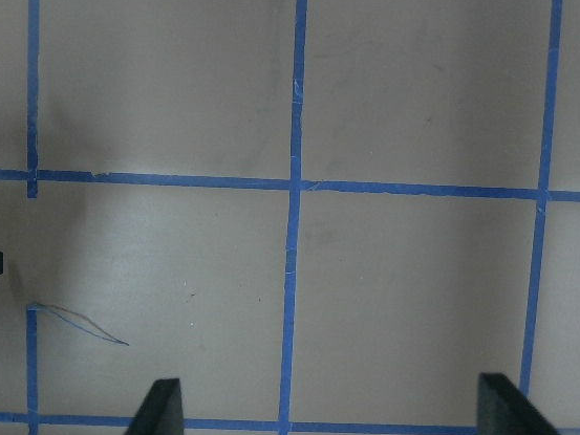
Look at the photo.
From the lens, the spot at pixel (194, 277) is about 46.8 centimeters away.
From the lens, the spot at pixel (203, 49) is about 44.4 centimeters away.
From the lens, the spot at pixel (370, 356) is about 48.0 centimeters away.
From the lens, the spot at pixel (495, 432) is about 13.3 centimeters away.
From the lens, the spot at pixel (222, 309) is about 47.2 centimeters away.
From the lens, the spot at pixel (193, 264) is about 46.6 centimeters away.
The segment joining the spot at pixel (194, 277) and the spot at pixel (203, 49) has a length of 21.4 centimeters.
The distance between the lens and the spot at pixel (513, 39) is 44.7 centimeters.
